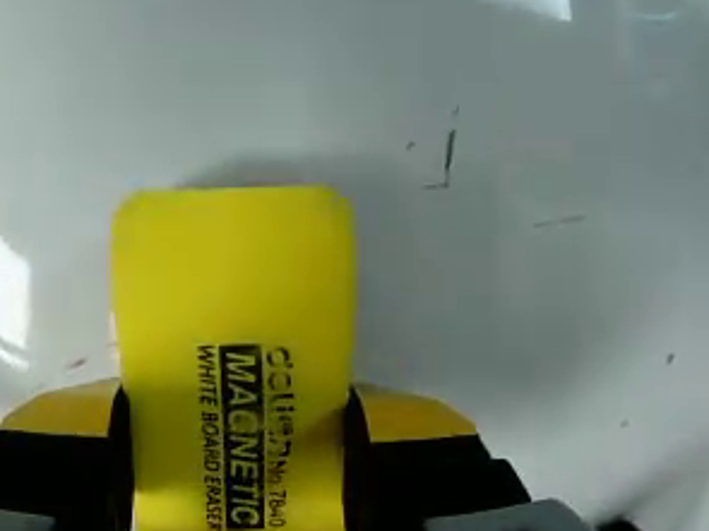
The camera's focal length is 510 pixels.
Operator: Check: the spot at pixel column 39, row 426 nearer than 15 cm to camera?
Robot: yes
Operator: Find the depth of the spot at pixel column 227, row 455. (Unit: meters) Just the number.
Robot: 0.094
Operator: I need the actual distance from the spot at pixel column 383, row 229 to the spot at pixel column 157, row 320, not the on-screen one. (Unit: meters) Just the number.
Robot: 0.071
